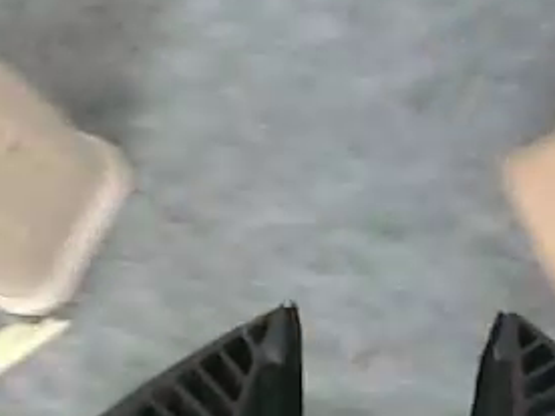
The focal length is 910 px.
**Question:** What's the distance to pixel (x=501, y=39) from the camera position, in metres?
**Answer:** 0.314 metres.

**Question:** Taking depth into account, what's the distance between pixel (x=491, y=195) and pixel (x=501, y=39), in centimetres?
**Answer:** 5.6 centimetres.

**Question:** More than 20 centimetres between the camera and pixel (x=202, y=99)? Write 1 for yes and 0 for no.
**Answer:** 1

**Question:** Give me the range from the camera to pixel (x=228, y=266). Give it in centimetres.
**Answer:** 33.8 centimetres.

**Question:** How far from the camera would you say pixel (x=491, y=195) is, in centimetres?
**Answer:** 30.9 centimetres.

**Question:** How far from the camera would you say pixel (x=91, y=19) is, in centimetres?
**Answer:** 37.3 centimetres.

